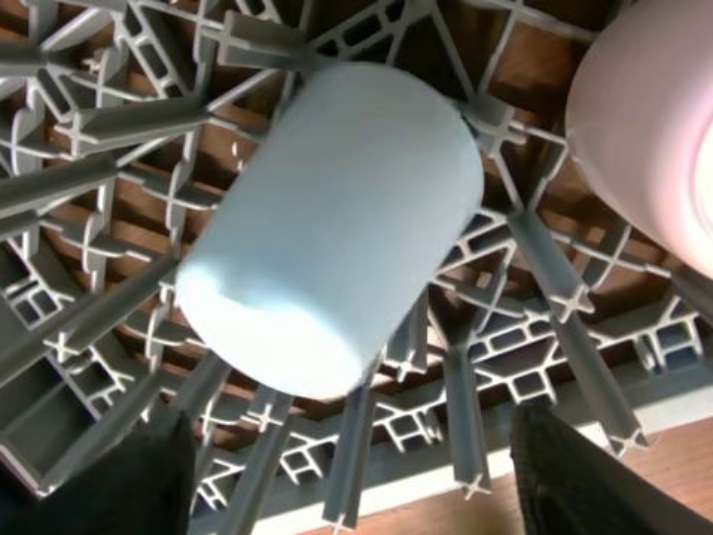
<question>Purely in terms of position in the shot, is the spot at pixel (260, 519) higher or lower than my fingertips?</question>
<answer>lower</answer>
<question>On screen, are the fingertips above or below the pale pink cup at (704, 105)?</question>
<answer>below</answer>
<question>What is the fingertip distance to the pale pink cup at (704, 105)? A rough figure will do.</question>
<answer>~4 in</answer>
